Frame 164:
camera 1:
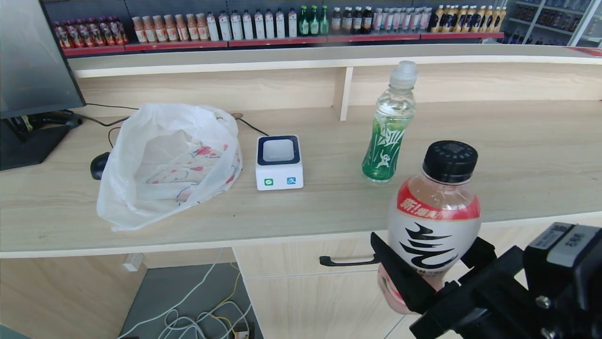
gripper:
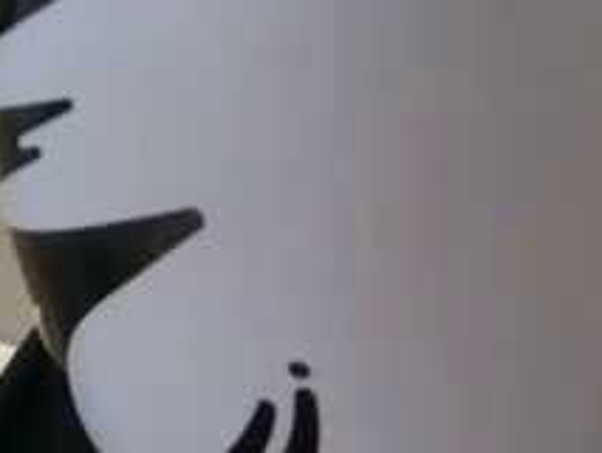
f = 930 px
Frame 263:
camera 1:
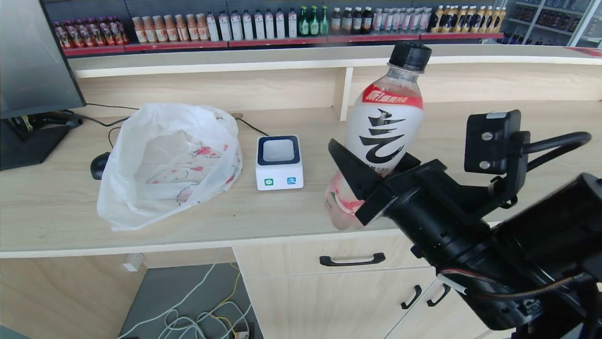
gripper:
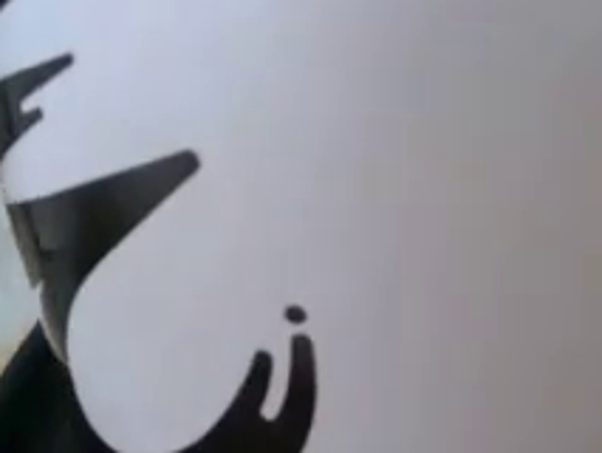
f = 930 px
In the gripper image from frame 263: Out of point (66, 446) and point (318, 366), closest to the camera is point (318, 366).
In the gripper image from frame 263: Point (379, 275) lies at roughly 0.062 meters from the camera.
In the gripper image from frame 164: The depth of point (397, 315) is 0.063 meters.
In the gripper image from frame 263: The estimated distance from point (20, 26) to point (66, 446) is 0.044 meters.
